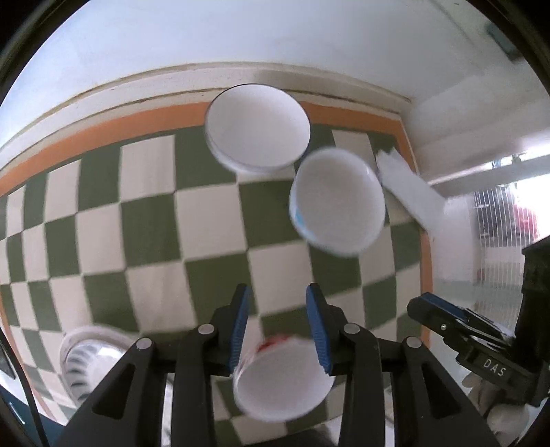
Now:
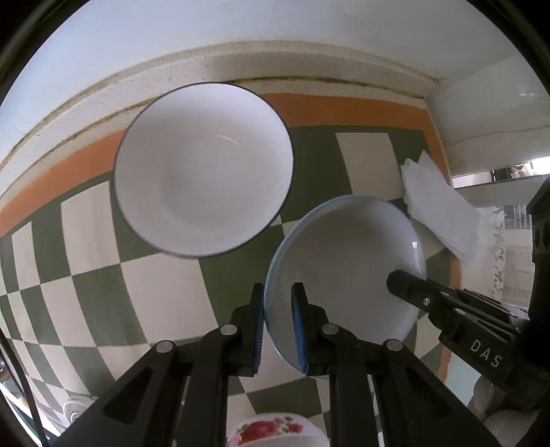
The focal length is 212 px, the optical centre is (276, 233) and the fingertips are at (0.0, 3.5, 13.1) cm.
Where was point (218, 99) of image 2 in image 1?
[269, 95]
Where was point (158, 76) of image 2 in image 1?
[222, 74]
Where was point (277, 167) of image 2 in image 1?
[299, 137]
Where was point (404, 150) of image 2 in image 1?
[378, 146]
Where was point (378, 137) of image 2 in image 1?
[360, 136]
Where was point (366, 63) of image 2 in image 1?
[356, 85]
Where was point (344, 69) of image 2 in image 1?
[340, 89]
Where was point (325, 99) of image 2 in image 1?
[325, 107]
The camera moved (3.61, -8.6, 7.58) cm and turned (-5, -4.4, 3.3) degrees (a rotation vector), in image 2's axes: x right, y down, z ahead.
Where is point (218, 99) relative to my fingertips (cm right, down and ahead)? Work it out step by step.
In image 1: (269, 95)
Lens distortion: too large to triangulate
Depth by eye: about 11.6 cm
Right of the camera: about -3.9 cm
Down from the camera: about -8.9 cm
Offset = (right, down, depth) - fingertips = (-3.9, -8.9, 11.6) - (0.0, 3.5, 13.1) = (-3.9, -12.4, -1.5) cm
Between the fingers? no
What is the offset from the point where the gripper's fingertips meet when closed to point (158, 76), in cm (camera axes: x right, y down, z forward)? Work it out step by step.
In image 1: (222, 74)
Lens distortion: too large to triangulate
Depth by eye: about 13.1 cm
Right of the camera: about -10.8 cm
Down from the camera: about -14.4 cm
Offset = (right, down, depth) - fingertips = (-10.8, -14.4, 13.1) - (0.0, 3.5, 13.1) = (-10.8, -17.9, 0.0) cm
Between the fingers? no
